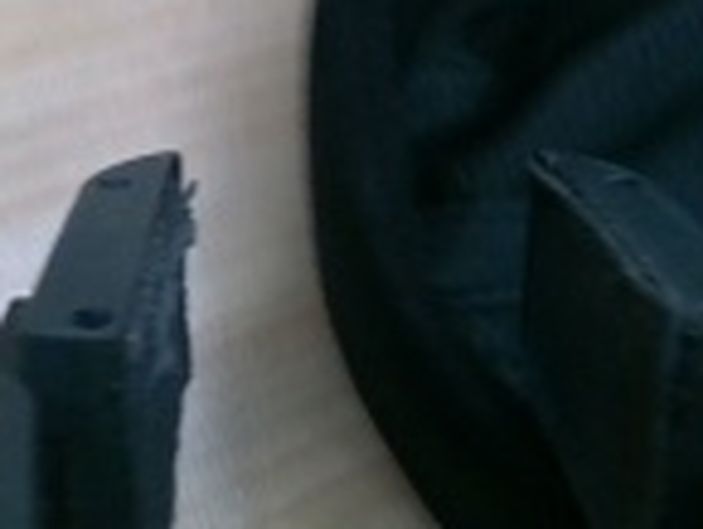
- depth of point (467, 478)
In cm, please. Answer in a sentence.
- Looking through the camera, point (467, 478) is about 10.7 cm away.
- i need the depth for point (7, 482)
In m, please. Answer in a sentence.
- Measured from the camera, point (7, 482) is 0.061 m away.
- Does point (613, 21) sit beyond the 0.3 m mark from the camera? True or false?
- False
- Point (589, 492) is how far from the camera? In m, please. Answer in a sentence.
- From the lens, point (589, 492) is about 0.091 m away.
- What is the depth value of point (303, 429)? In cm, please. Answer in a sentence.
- Seen from the camera, point (303, 429) lies at a depth of 13.6 cm.
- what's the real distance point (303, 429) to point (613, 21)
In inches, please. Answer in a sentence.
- The distance from point (303, 429) to point (613, 21) is 3.1 in.
